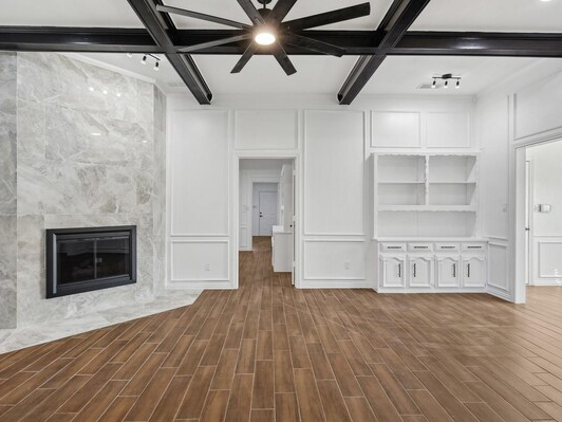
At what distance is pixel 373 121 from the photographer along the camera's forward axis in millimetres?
5133

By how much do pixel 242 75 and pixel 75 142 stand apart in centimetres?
228

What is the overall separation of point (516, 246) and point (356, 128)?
287cm

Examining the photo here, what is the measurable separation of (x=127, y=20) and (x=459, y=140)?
5.01 meters

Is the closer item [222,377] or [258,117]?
[222,377]

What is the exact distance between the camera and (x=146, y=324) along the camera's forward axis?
3.49 metres

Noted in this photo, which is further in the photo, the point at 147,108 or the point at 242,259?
the point at 242,259

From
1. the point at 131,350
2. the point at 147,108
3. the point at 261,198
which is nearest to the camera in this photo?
the point at 131,350

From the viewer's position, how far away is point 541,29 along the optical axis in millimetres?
3244

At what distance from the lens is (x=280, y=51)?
2757 mm

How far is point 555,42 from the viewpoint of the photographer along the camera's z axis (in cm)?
333

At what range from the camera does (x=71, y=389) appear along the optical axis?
2.23 metres

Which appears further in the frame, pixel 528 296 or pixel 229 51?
pixel 528 296

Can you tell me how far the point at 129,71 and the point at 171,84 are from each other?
606 mm

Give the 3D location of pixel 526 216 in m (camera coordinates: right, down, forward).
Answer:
(4.17, 0.09, 5.30)

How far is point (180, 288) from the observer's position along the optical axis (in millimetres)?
4959

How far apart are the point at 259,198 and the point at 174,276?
29.8 ft

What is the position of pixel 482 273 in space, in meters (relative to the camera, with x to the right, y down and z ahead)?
(3.14, 0.97, 4.88)

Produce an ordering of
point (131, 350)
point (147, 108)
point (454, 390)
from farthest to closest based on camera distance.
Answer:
point (147, 108) > point (131, 350) > point (454, 390)

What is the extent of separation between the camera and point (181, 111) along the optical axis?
16.4 ft

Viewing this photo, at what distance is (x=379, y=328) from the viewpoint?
3386 mm

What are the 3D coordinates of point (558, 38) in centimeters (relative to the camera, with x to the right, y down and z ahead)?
(296, -184, 333)

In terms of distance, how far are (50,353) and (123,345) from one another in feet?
1.98
